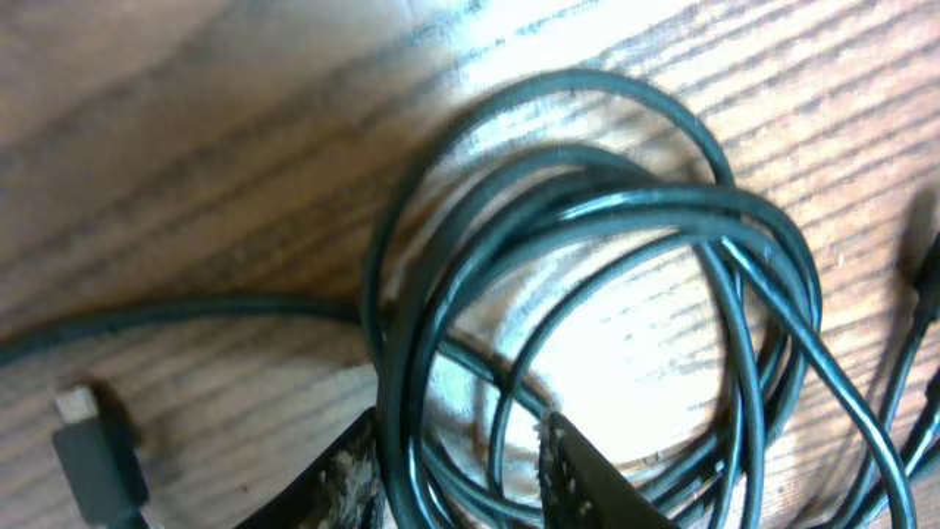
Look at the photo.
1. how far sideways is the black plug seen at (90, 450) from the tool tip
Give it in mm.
left: 76
